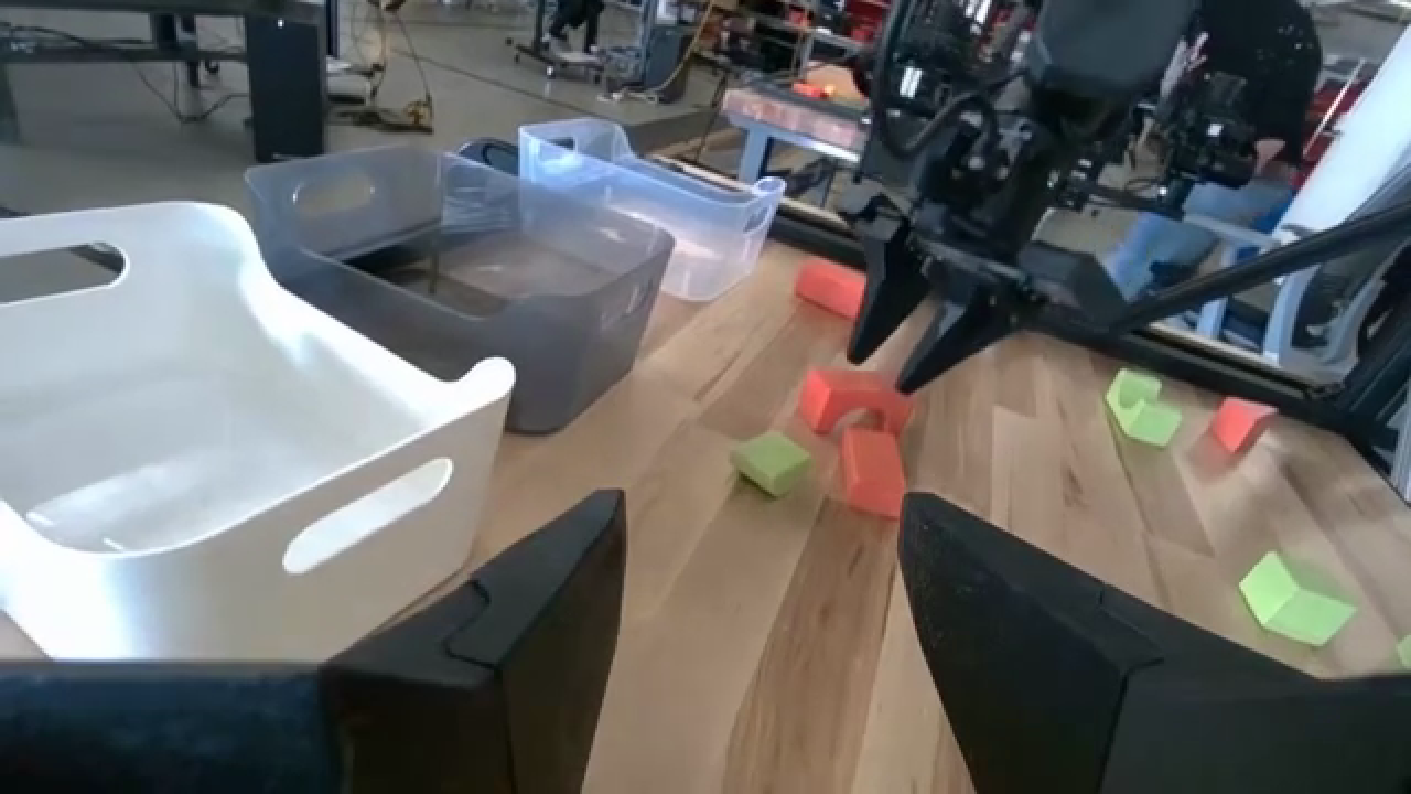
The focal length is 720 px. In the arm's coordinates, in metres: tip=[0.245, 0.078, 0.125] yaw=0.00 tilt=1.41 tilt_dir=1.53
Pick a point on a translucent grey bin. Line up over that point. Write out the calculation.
Translucent grey bin: pixel (475, 276)
Where the gripper would land: below the image
Error right in the image ≈ -0.149 m
Error up in the image ≈ 0.392 m
Image right, in the arm's axes = (cos(yaw), sin(yaw)) = (cos(0.00), sin(0.00)) = (1.000, 0.000)
Image up, in the arm's axes = (-sin(yaw), cos(yaw)) = (0.000, 1.000)
Move = error right × image right + error up × image up = -0.149 × (1.000, 0.000) + 0.392 × (0.000, 1.000) = (-0.149, 0.392) m
Goal = tip + move = (0.245, 0.078) + (-0.149, 0.392) = (0.096, 0.470) m
Distance to move = √((-0.149)² + 0.392²) = 0.419 m
Lined up to begin with (within 0.02 m)? 0.419 ≥ 0.02, so no
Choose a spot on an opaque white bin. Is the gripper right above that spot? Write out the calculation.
Opaque white bin: pixel (197, 442)
Where the gripper would land: below the image
Error right in the image ≈ -0.203 m
Error up in the image ≈ 0.167 m
Image right, in the arm's axes = (cos(yaw), sin(yaw)) = (cos(0.00), sin(0.00)) = (1.000, 0.000)
Image up, in the arm's axes = (-sin(yaw), cos(yaw)) = (0.000, 1.000)
Move = error right × image right + error up × image up = -0.203 × (1.000, 0.000) + 0.167 × (0.000, 1.000) = (-0.203, 0.167) m
Goal = tip + move = (0.245, 0.078) + (-0.203, 0.167) = (0.042, 0.245) m
Distance to move = √((-0.203)² + 0.167²) = 0.263 m
Lined up (within 0.02 m)? 0.263 ≥ 0.02, so no
